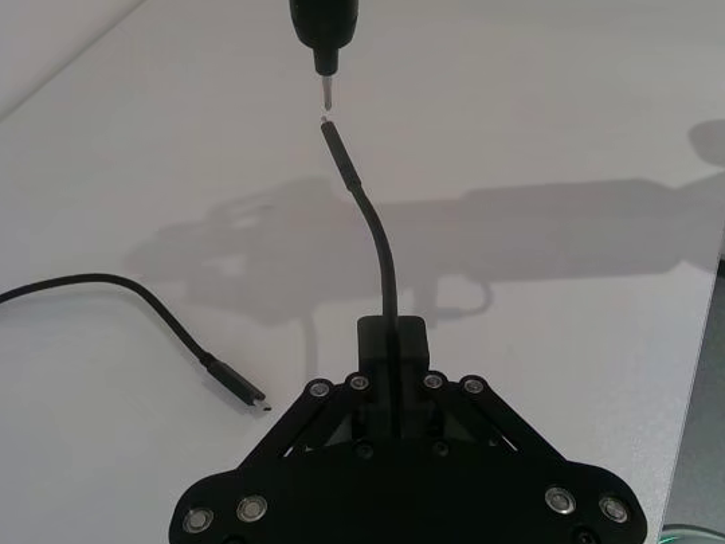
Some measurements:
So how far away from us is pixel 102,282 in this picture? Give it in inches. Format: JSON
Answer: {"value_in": 12.2}
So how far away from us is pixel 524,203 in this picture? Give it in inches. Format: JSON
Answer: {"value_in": 11.2}
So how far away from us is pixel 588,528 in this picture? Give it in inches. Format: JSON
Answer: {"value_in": 3.7}
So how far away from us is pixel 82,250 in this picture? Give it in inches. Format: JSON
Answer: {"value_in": 13.0}
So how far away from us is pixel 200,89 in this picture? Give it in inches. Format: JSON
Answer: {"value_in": 17.2}
